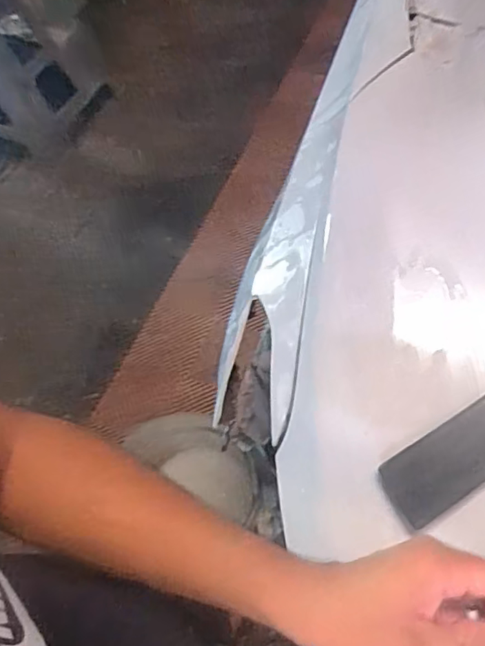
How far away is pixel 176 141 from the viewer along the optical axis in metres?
1.983

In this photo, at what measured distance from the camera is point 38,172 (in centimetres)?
187.9

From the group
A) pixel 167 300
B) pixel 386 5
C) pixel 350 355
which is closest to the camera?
pixel 350 355

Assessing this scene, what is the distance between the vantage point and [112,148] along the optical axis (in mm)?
1931

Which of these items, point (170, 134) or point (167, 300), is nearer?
point (167, 300)

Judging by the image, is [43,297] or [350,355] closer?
[350,355]

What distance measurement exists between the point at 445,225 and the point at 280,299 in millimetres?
233

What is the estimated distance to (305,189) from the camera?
0.730 meters

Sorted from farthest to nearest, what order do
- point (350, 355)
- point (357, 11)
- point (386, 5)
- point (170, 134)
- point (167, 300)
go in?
point (170, 134) → point (167, 300) → point (357, 11) → point (386, 5) → point (350, 355)

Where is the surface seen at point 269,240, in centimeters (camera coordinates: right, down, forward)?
(4.2, -12.0, 76.9)

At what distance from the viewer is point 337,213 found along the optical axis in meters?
0.652

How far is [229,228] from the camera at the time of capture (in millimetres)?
1787

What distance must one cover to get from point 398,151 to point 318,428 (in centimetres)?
34.1

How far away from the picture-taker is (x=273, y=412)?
635mm

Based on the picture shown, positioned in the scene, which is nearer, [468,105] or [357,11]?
[468,105]

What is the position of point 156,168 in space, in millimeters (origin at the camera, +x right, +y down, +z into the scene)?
(-295, -554, 1945)

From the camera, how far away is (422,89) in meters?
0.642

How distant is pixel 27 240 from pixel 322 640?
5.790 feet

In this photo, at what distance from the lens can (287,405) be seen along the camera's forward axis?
2.021 ft

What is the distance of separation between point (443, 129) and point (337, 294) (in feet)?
0.772

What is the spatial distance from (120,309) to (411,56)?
128.1 centimetres

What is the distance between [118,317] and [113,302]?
5.9 centimetres

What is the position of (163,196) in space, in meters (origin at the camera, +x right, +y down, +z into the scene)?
(-0.267, -0.448, 1.918)
